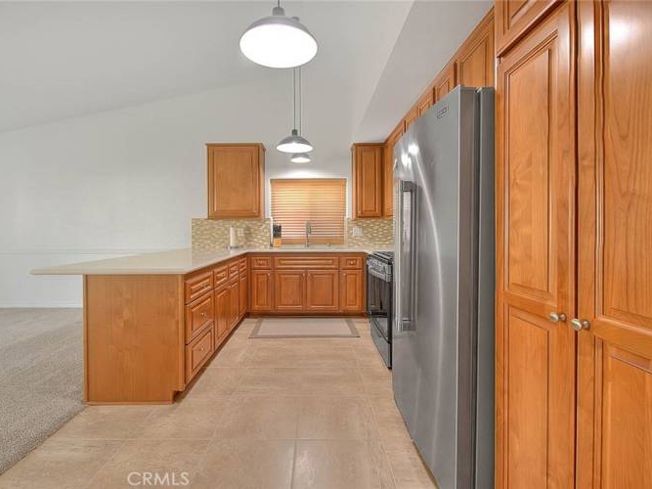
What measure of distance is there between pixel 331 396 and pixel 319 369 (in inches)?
19.6

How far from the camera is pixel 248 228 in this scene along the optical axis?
5.19 meters

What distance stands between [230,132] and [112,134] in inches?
70.5

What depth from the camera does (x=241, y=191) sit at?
188 inches

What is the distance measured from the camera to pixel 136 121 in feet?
16.3

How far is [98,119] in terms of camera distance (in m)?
4.91

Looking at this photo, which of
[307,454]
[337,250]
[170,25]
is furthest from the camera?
[337,250]

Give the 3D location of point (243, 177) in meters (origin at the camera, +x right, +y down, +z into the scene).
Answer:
(-1.19, -0.96, 4.78)

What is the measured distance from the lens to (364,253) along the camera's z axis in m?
4.65

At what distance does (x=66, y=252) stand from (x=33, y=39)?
3.06 metres

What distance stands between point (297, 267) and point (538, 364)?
365 centimetres

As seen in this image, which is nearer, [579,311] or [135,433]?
[579,311]

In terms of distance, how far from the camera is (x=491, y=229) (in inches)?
55.2

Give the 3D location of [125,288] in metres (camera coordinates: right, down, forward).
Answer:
(-1.36, 0.30, 2.20)

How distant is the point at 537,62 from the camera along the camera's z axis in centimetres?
115

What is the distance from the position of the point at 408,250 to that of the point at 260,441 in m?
1.34

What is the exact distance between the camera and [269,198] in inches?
209

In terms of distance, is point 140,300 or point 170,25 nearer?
point 140,300

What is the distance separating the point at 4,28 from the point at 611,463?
4.80m

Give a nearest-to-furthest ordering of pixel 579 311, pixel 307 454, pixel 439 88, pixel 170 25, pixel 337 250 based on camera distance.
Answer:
pixel 579 311
pixel 307 454
pixel 439 88
pixel 170 25
pixel 337 250

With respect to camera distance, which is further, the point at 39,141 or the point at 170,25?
the point at 39,141

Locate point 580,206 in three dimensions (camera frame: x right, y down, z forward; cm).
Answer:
(70, -10, 99)

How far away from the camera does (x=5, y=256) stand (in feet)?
16.1
